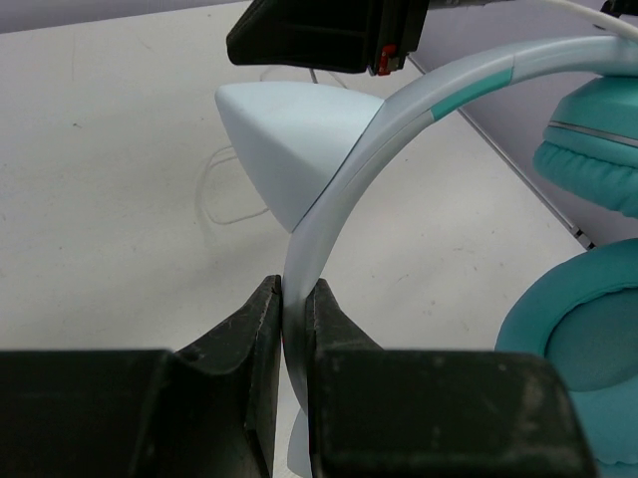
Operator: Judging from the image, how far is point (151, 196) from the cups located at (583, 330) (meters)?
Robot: 0.434
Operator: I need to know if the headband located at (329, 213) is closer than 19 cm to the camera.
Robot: yes
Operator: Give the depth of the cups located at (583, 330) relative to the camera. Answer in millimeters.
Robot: 145
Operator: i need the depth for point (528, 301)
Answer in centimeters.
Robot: 15.4
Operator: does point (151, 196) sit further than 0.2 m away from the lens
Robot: yes
